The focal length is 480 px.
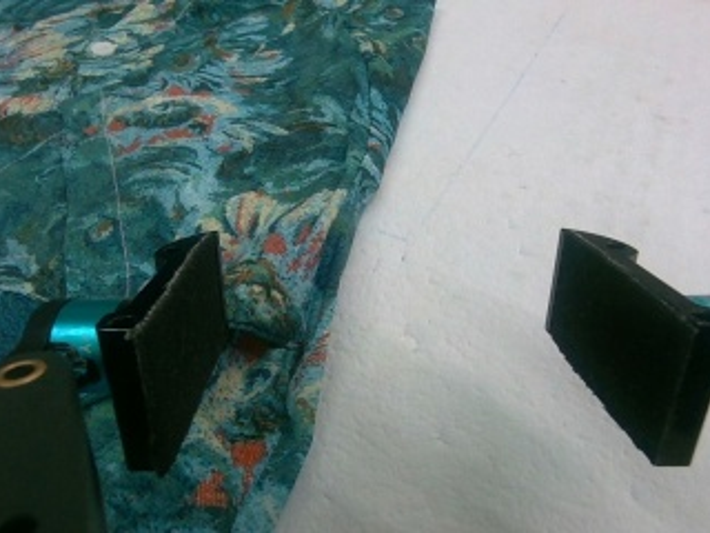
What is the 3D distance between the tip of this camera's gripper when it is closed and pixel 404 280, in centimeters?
4.2

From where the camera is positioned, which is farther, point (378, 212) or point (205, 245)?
point (378, 212)

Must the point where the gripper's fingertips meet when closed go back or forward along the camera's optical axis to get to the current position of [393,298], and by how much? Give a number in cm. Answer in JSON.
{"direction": "forward", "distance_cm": 3.7}

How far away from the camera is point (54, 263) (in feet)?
0.511

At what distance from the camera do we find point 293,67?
0.235m

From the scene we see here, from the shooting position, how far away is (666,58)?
0.771 ft

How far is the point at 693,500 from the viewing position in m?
0.108

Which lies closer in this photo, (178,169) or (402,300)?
(402,300)

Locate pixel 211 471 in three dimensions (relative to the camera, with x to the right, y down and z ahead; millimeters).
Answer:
(-32, 46, 107)

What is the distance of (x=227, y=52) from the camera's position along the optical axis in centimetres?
25.7

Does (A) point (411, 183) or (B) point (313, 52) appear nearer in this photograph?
(A) point (411, 183)

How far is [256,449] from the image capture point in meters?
0.114

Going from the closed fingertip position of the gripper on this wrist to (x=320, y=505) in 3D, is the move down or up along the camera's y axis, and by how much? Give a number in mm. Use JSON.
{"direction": "down", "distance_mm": 49}

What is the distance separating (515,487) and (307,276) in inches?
2.87

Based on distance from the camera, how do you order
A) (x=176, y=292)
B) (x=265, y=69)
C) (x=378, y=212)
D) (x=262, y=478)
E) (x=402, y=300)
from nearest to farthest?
(x=176, y=292)
(x=262, y=478)
(x=402, y=300)
(x=378, y=212)
(x=265, y=69)

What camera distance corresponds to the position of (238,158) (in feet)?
0.613

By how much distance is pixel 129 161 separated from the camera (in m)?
0.194

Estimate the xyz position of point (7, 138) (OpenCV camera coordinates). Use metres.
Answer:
(-0.159, -0.058, 0.213)

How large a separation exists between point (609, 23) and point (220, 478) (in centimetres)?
29.0

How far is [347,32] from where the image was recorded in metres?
0.240

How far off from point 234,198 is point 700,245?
155 millimetres

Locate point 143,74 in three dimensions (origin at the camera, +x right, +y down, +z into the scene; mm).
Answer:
(-110, -100, 245)

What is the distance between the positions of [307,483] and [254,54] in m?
0.216

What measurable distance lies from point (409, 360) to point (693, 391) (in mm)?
75

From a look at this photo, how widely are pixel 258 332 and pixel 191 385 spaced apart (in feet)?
0.149

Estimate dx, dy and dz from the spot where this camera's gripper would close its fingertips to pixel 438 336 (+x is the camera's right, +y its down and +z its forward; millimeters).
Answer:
(19, 14, 27)

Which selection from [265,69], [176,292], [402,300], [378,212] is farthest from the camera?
[265,69]
